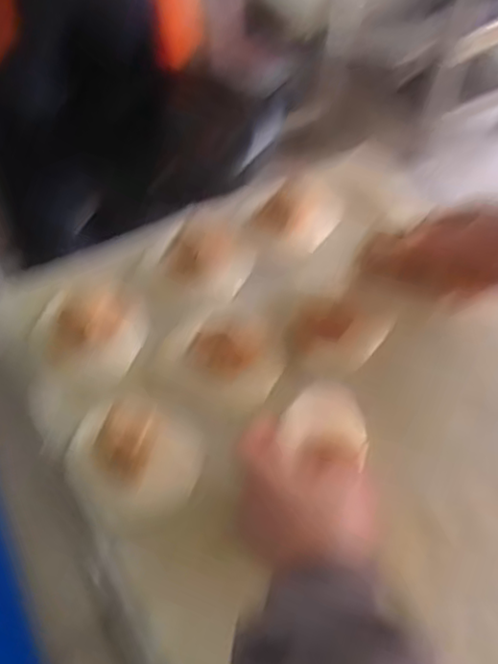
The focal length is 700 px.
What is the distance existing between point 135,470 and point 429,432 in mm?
222

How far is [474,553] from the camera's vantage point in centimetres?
49.7

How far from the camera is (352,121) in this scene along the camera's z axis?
6.313ft

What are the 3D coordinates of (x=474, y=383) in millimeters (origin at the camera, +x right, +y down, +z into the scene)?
(169, 41, 560)

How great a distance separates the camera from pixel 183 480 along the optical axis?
0.478 metres

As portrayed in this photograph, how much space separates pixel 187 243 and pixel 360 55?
1321 mm

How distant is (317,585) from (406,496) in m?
0.199

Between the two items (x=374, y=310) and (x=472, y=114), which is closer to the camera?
(x=374, y=310)

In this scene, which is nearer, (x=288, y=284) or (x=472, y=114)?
(x=288, y=284)

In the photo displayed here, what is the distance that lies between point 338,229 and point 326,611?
0.376 metres

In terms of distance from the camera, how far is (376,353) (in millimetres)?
564

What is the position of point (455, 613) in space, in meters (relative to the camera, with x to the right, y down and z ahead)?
(0.135, 0.188, 0.472)

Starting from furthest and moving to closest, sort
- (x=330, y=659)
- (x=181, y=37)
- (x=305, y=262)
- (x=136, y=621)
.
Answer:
(x=181, y=37) > (x=305, y=262) > (x=136, y=621) > (x=330, y=659)

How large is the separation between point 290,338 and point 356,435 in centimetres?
11.1

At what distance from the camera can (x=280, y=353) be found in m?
0.556

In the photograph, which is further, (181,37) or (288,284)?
(181,37)

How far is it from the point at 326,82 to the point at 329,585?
5.390 ft

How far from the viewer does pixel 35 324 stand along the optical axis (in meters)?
0.546

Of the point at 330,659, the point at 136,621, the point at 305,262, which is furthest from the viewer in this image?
the point at 305,262

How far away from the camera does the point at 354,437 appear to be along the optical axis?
480 millimetres

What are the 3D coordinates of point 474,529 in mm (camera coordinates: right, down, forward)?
(156, 140, 506)

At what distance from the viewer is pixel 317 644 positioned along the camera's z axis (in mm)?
302

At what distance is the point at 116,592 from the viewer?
444 millimetres
